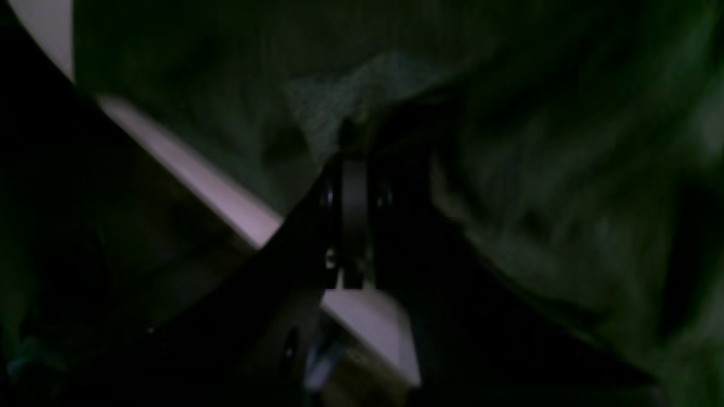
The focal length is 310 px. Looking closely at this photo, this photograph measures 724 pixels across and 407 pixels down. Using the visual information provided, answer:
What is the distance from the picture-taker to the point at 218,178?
0.560 feet

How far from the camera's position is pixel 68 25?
0.593 ft
